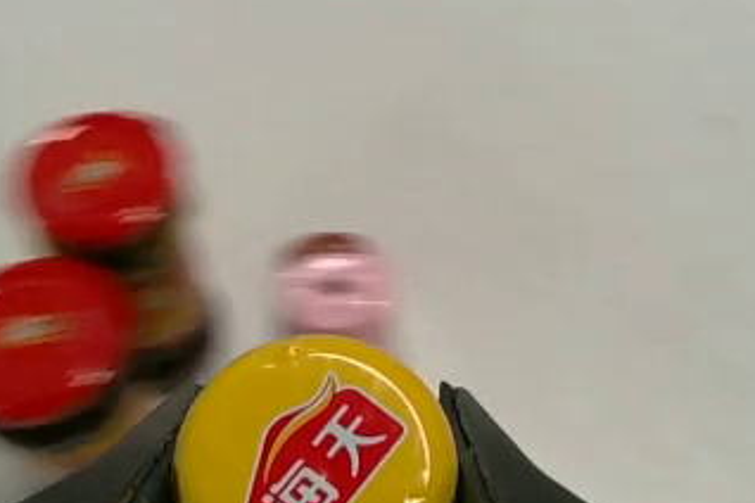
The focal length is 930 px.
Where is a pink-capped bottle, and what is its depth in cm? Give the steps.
Location: (331, 274)
Endpoints: (276, 290), (390, 290)
Span in pixels = 390 - 276 = 114 px
True span ≈ 4.5 cm
Depth = focal length × true span / span in pixels = 930 × 4.5 / 114 = 36.7 cm
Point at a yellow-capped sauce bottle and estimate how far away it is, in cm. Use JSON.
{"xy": [314, 447], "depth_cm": 10.6}
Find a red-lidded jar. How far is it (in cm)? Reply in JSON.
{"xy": [41, 333], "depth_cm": 32.5}
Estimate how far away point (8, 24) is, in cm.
60.6
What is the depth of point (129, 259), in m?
0.366
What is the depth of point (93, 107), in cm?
56.5
